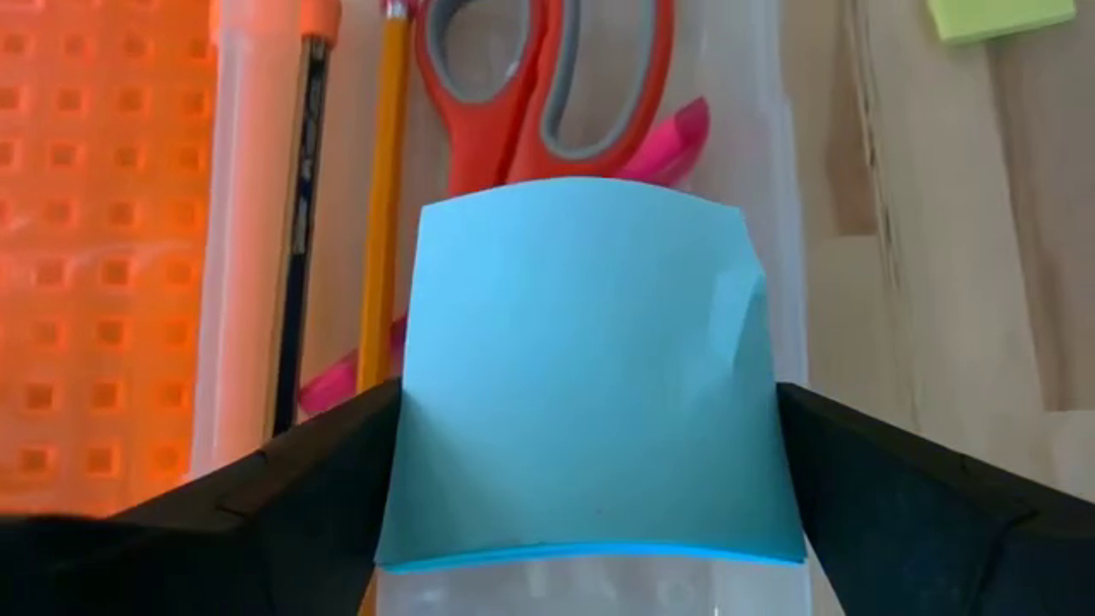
When rendering a z-buffer whose values increase with distance from the camera, which has the larger value, the light-blue notepad or the red-handled scissors? Answer: the red-handled scissors
For a time-of-flight sensor at the lens, would the red-handled scissors or the light-blue notepad return its echo earlier? Answer the light-blue notepad or the red-handled scissors. Answer: the light-blue notepad
